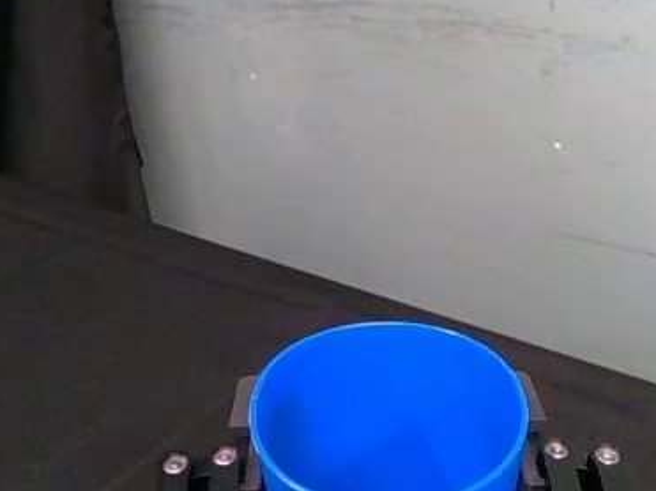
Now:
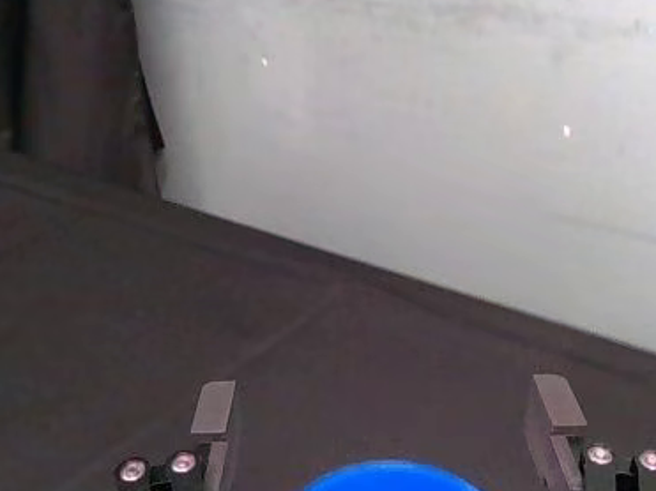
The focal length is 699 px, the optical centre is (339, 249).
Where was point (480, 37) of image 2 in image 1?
[467, 52]
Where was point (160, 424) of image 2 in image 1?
[143, 464]
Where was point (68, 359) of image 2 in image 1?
[52, 397]
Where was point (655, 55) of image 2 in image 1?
[643, 70]
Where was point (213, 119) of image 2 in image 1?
[202, 134]
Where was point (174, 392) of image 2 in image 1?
[159, 432]
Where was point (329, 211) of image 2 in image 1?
[321, 225]
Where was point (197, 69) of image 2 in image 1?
[185, 85]
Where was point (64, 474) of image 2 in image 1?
out of view
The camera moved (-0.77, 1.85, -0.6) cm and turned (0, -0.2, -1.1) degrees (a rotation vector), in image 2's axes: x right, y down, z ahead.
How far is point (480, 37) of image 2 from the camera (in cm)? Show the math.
Match in image 1: (467, 52)
Lens distortion: small
Corrected for the turn = (467, 52) rotated by (0, 0.2, 1.1) degrees = (473, 54)
Parallax in y = 54 - 37 = 17 px
Pixels from centre = 54 - 249 = -195 px
Depth = (focal length * move down - pixels from centre * move ahead) / parallax = (699 * 1.85 - (-195) * (-0.6)) / 17 = (1293.15 - 117) / 17 = 1176.15 / 17 = 69.2 cm
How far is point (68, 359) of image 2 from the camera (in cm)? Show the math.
Match in image 1: (52, 397)
Lens distortion: small
Corrected for the turn = (52, 397) rotated by (0, 0.2, 1.1) degrees = (52, 391)
Parallax in y = 391 - 359 = 32 px
Pixels from centre = 391 - 249 = 142 px
Depth = (focal length * move down - pixels from centre * move ahead) / parallax = (699 * 1.85 - 142 * (-0.6)) / 32 = (1293.15 - (-85.2)) / 32 = 1378.35 / 32 = 43.1 cm
